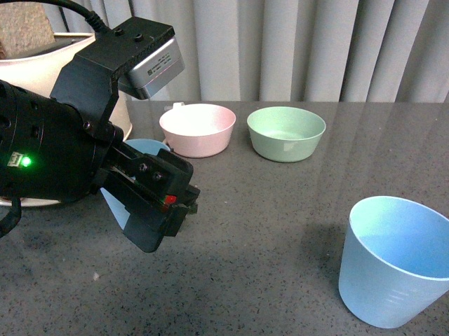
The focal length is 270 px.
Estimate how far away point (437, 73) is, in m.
0.583
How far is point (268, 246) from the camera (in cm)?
28.5
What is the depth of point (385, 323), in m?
0.211
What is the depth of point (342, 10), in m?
0.510
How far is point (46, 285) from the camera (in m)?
0.246
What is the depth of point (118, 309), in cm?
22.9
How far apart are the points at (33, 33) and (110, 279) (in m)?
0.320
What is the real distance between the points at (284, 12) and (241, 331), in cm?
51.2
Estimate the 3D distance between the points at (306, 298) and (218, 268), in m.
0.083
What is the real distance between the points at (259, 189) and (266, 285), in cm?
13.9
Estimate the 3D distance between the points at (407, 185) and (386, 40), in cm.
33.0
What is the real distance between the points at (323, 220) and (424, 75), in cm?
50.4
